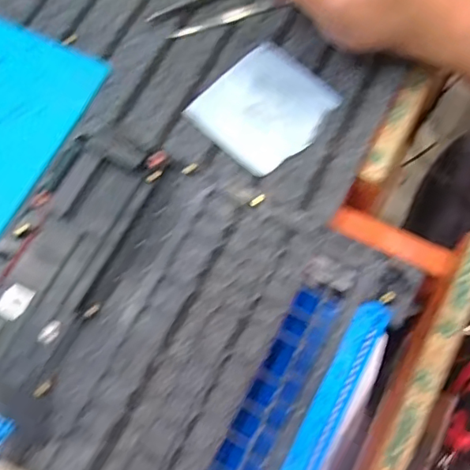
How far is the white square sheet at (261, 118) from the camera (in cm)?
37.1
